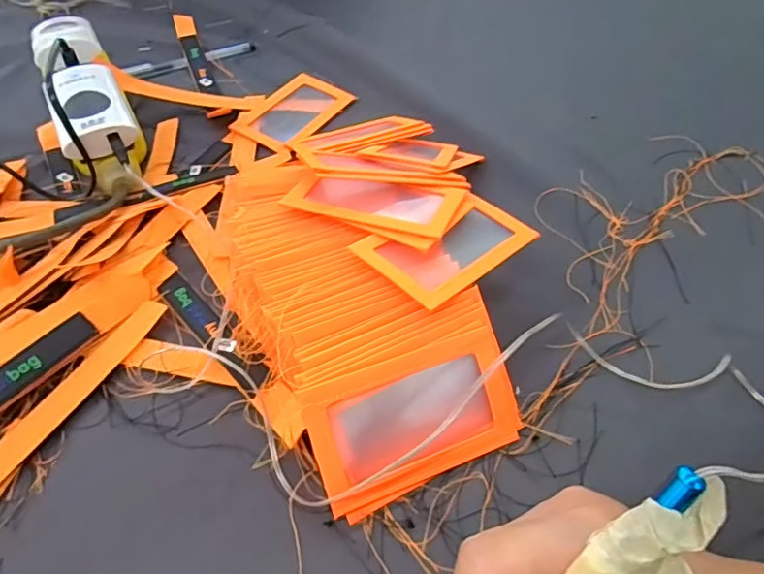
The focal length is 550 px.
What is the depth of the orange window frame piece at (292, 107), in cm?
51.3
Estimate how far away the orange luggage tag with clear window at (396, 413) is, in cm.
28.2
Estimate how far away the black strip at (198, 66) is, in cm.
56.0
